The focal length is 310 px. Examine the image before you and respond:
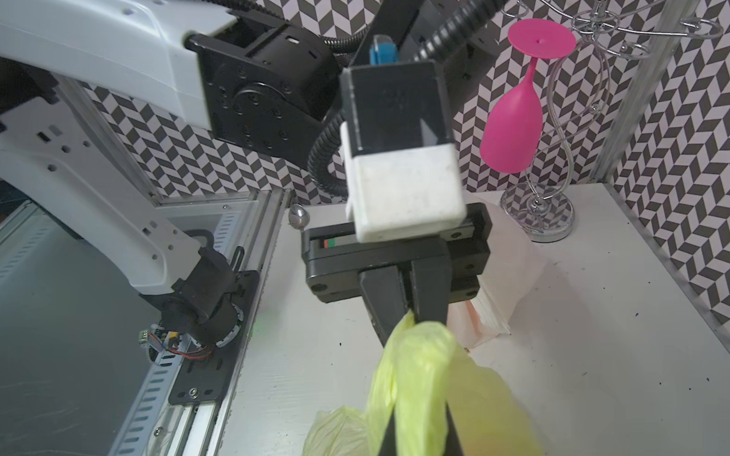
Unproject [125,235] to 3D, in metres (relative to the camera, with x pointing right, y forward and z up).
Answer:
(-0.250, 0.357, -0.007)

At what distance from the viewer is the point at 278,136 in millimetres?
195

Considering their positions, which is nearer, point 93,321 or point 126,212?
point 126,212

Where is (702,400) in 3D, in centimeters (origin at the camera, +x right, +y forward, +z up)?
(44.5, 36.9, -21.3)

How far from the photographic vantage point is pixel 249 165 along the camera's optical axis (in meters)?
0.677

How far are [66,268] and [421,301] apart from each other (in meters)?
0.751

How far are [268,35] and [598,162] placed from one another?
73.9 centimetres

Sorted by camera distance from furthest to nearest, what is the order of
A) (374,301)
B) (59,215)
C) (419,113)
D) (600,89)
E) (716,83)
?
1. (600,89)
2. (716,83)
3. (59,215)
4. (374,301)
5. (419,113)

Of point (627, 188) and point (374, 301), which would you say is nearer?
point (374, 301)

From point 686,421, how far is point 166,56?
63.2 cm

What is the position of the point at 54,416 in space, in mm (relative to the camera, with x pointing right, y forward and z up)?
(-403, 460, -229)

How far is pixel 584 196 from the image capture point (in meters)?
0.626

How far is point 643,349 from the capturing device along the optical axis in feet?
1.373

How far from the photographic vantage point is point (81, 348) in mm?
522

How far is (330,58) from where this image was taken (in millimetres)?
189

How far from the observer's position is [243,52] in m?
0.176

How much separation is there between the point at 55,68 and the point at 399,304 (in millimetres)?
259

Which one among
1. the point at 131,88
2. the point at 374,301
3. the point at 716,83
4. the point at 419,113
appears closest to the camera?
the point at 419,113

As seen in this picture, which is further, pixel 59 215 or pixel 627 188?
pixel 627 188

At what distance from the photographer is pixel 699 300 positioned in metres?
0.449

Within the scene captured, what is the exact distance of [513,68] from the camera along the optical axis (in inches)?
19.94

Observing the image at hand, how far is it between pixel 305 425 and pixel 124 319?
1.148 ft

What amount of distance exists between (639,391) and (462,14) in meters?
0.519
